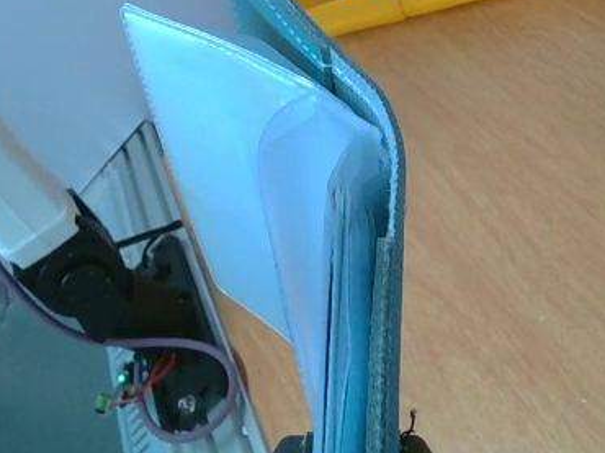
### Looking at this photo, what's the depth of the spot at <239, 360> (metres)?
about 0.508 m

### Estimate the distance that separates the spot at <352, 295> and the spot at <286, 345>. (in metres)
about 0.409 m

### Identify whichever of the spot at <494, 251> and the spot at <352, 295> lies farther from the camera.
the spot at <494, 251>

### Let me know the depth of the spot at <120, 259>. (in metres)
about 0.493 m

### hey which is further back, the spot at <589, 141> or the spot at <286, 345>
the spot at <286, 345>

